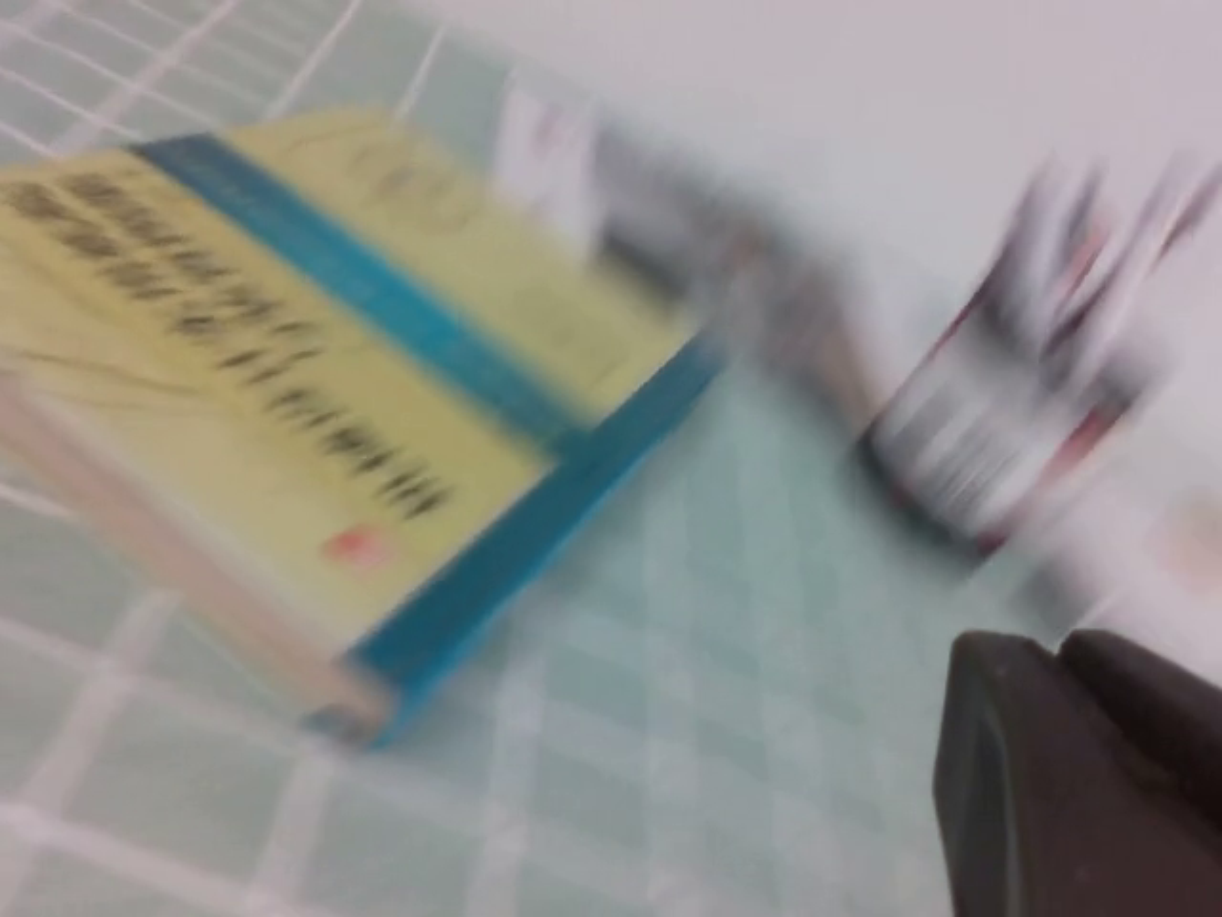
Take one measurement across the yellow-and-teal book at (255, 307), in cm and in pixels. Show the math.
Real size ≈ 19.8 cm
Edge pixels: (80, 155), (547, 560)
Apparent size = √((547 − 80)² + (560 − 155)²) = 618 px
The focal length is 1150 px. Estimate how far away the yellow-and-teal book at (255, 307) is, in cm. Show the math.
Distance from the camera = focal length × real size / apparent size = 1150 × 19.8 / 618 = 36.8 cm
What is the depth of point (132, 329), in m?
0.313
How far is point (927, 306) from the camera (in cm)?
77.4
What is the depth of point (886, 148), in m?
0.726
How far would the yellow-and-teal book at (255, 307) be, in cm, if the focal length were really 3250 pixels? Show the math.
Distance from the camera = focal length × real size / apparent size = 3250 × 19.8 / 618 = 104.1 cm
